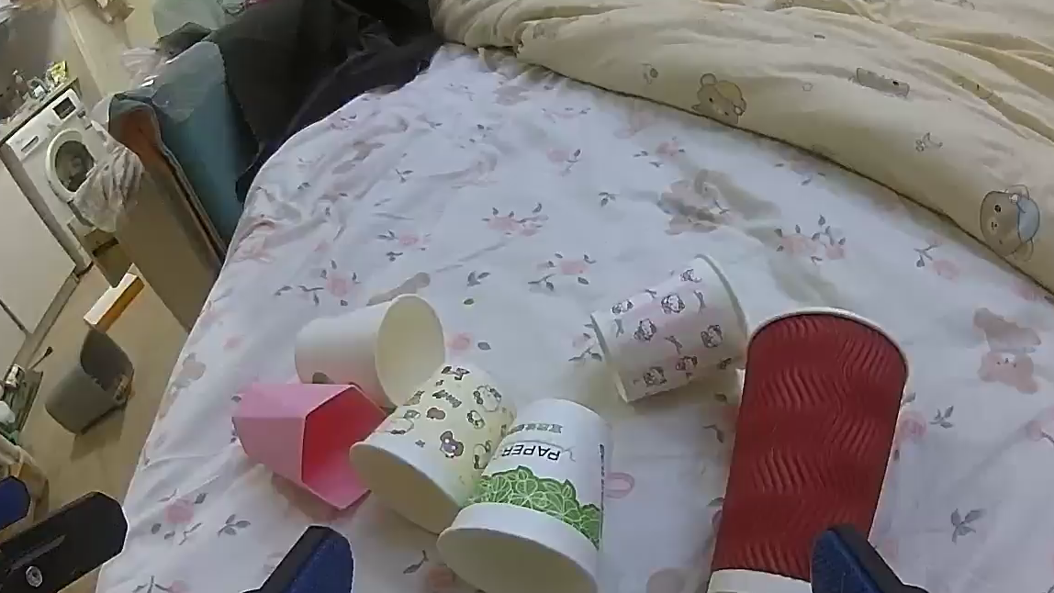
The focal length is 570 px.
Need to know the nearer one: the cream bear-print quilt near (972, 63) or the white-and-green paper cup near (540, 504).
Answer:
The white-and-green paper cup
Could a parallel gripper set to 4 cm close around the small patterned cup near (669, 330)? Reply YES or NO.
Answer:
NO
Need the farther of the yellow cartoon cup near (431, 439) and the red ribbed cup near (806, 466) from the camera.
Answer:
The yellow cartoon cup
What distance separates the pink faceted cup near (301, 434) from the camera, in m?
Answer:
~0.264 m
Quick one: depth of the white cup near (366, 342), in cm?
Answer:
~30.1 cm
